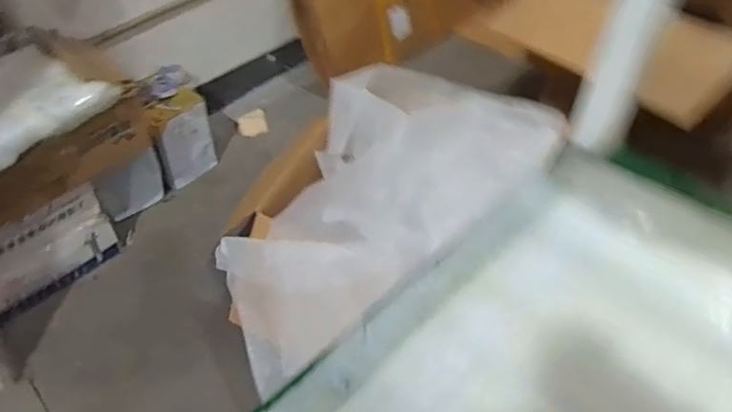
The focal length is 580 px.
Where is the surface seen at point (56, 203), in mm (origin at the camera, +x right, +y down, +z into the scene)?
(-728, -7, 1324)

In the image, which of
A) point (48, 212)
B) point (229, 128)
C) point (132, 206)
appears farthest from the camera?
point (229, 128)

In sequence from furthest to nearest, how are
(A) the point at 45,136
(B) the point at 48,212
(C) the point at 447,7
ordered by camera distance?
(C) the point at 447,7 > (B) the point at 48,212 > (A) the point at 45,136

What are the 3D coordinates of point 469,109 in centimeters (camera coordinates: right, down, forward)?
(20.9, -19.8, 119.3)

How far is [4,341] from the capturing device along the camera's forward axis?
143.1cm

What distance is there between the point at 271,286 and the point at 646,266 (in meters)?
0.775

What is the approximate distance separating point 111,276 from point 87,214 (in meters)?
0.170

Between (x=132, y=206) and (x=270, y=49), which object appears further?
(x=270, y=49)

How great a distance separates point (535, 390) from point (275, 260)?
77.3 centimetres

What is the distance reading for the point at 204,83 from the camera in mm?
1878

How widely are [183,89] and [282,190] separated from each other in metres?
0.485

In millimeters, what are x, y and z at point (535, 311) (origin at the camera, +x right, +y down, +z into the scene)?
(153, 95, 555)

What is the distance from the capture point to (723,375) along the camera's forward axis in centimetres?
51.0

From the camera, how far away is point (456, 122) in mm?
1206

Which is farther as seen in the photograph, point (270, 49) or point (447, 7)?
point (447, 7)

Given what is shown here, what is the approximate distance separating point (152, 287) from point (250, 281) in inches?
14.89

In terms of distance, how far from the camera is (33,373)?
52.39 inches

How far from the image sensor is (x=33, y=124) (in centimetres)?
114.8

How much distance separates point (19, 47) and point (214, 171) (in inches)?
25.31

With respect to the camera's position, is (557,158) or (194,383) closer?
(557,158)

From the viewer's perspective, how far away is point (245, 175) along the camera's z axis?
178.1 centimetres

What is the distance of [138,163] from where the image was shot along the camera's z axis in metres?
1.579

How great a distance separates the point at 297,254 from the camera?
3.938 ft
